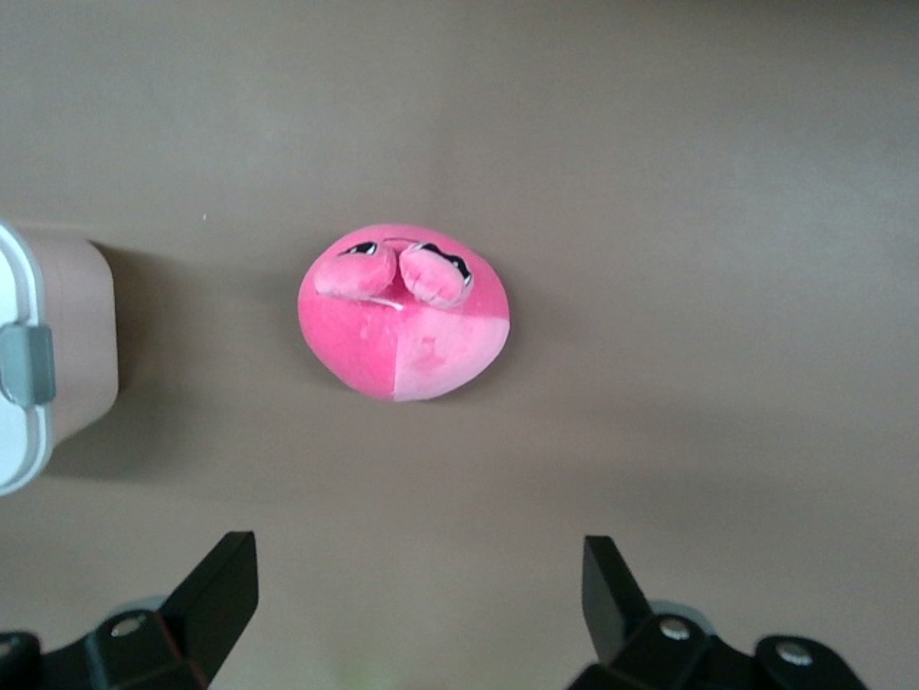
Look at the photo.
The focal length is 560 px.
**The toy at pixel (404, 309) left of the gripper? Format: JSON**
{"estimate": true}

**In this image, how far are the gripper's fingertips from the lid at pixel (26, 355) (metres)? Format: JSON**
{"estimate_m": 0.413}

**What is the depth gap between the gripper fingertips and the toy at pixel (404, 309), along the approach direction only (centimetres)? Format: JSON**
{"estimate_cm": 27.1}

